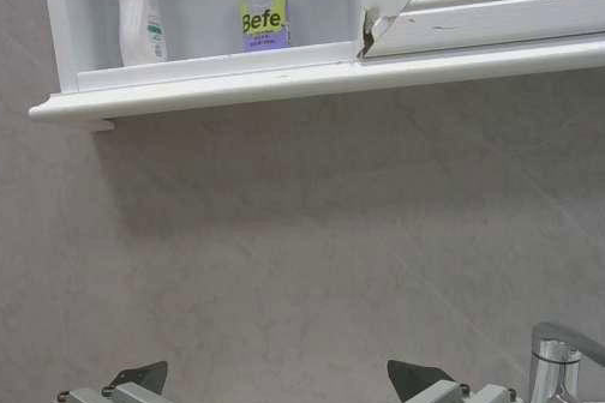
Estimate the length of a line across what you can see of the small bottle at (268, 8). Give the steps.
True size ≈ 4.1 cm
Endpoints: (240, 10), (285, 7)
Size in pixels = √((285 - 240)² + (10 - 7)²) = 45 px
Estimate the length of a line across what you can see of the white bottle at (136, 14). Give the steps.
True size ≈ 3.5 cm
Endpoints: (120, 17), (158, 12)
Size in pixels = √((158 - 120)² + (17 - 12)²) = 38 px
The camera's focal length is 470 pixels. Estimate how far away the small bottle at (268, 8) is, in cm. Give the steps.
Depth = focal length × true size / size in pixels = 470 × 4.1 / 45 = 42.8 cm
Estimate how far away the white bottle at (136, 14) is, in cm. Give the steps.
Depth = focal length × true size / size in pixels = 470 × 3.5 / 38 = 43.3 cm
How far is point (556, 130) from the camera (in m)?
0.49
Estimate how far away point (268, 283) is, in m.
0.54
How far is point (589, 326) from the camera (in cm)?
52.8
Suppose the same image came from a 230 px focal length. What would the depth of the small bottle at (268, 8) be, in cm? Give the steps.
Depth = focal length × true size / size in pixels = 230 × 4.1 / 45 = 21.0 cm
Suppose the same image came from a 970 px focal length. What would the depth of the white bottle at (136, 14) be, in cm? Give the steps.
Depth = focal length × true size / size in pixels = 970 × 3.5 / 38 = 89.3 cm
